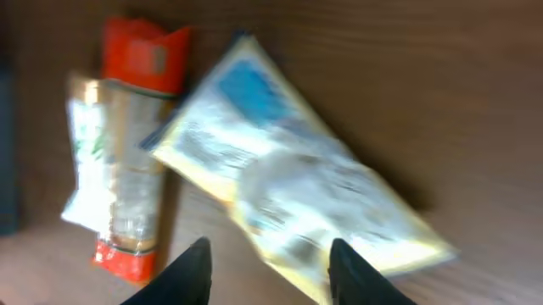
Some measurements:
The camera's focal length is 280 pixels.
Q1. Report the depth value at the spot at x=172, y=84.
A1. 0.271 m

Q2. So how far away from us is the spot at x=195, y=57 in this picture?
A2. 0.274 m

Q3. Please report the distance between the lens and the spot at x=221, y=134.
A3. 0.225 m

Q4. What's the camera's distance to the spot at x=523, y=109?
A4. 0.167 m

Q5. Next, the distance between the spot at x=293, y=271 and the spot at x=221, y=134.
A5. 0.118 m

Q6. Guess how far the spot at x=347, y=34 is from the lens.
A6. 0.207 m

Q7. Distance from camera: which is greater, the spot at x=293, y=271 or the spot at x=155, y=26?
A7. the spot at x=155, y=26

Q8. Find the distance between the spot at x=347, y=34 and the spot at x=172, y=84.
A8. 0.168 m

